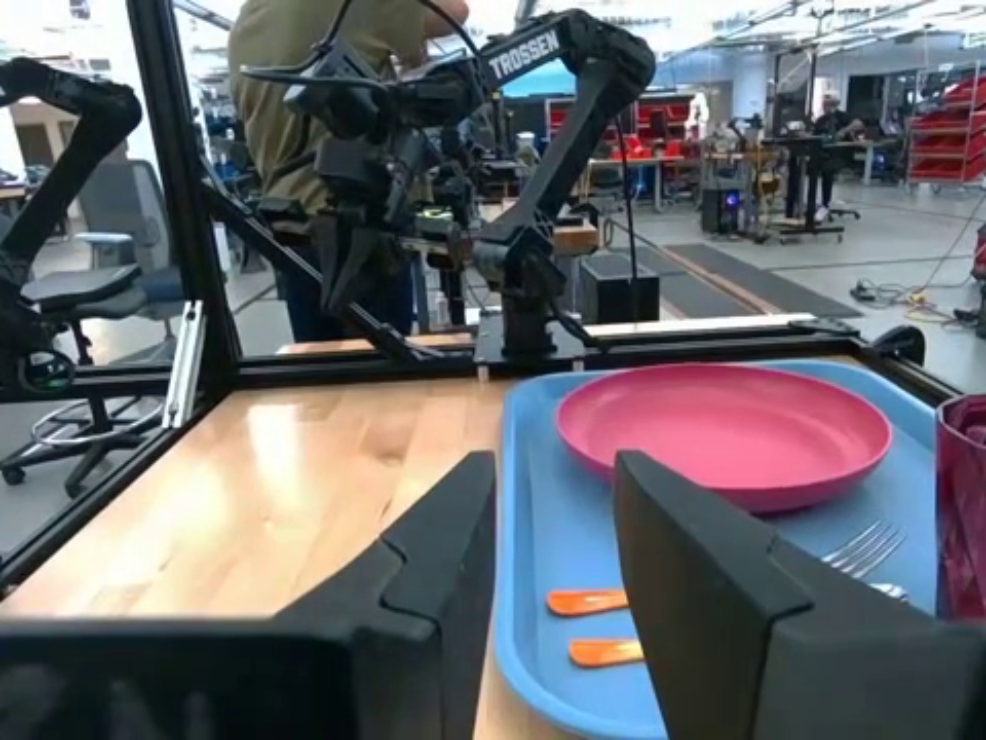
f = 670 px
Is the fork at <574, 603> within a radius of 12 cm around the gripper fingertips?
Options: Yes | No
Answer:
No
